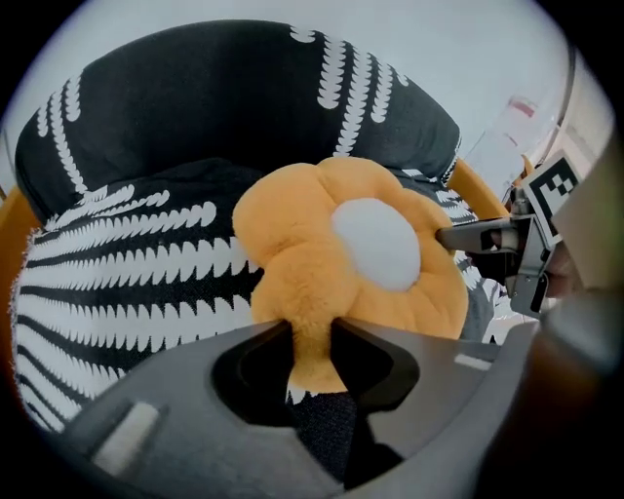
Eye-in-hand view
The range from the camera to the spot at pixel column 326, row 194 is six inches.
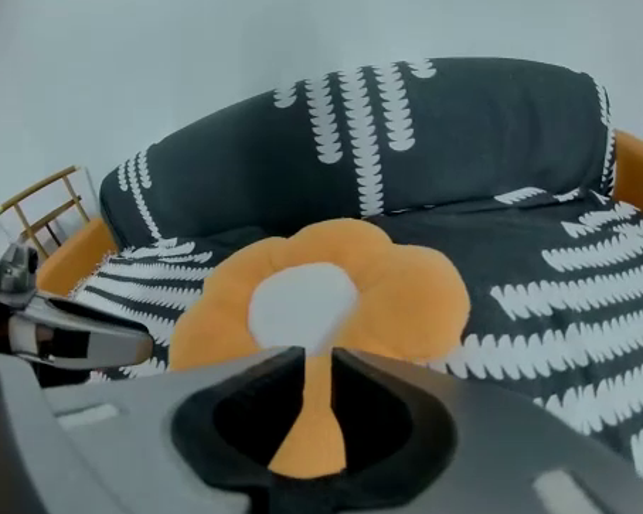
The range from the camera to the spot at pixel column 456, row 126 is twelve inches.
